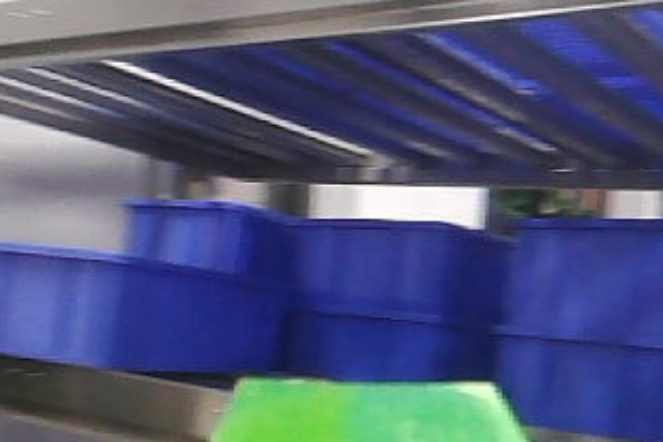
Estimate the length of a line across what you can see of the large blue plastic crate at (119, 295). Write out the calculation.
Real size: about 16.8 cm
Opposite edges: (109, 366), (125, 256)
Size in the image = sqrt((125 - 109)^2 + (366 - 256)^2) = 111 px
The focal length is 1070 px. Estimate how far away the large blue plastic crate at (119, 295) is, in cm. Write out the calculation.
Depth = focal length * real size / size in the image = 1070 * 16.8 / 111 = 161.9 cm
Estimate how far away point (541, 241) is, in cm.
150.9
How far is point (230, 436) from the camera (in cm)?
10.5
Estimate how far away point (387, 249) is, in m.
1.745
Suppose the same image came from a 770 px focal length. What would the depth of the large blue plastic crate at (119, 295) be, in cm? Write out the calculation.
Depth = focal length * real size / size in the image = 770 * 16.8 / 111 = 116.5 cm
